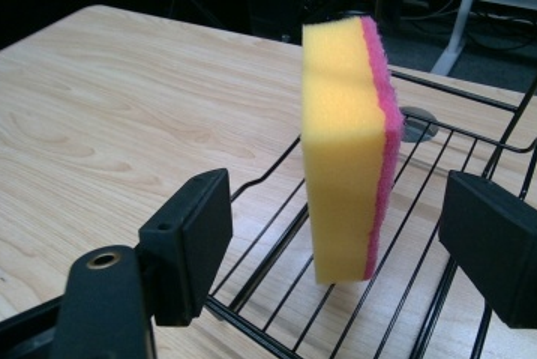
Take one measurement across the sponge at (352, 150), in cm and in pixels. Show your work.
Real size ≈ 2.8 cm
Edge pixels: (303, 150), (398, 150)
Size in the image = 398 − 303 = 95 px
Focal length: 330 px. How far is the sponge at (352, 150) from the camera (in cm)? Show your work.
Depth = focal length × real size / size in the image = 330 × 2.8 / 95 = 9.7 cm
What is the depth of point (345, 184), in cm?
10.7
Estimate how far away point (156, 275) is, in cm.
6.9
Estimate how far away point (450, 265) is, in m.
0.211
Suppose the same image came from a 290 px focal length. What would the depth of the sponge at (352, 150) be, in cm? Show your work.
Depth = focal length × real size / size in the image = 290 × 2.8 / 95 = 8.5 cm
